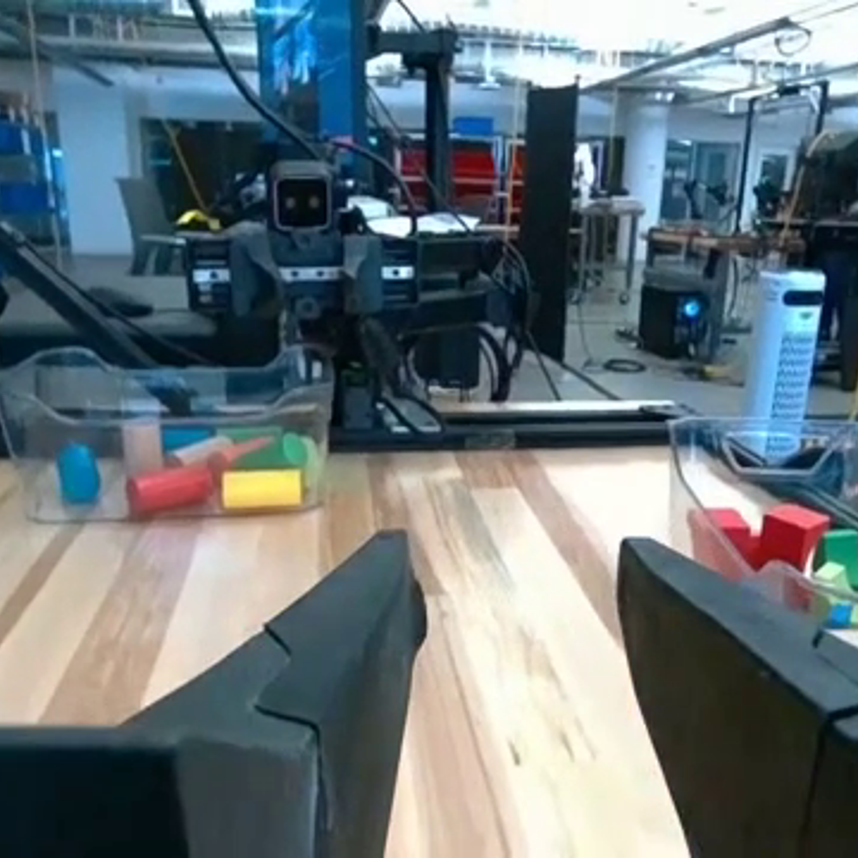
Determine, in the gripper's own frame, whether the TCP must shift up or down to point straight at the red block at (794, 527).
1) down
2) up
1)
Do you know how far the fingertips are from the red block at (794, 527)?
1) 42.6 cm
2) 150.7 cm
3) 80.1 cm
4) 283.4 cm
1)
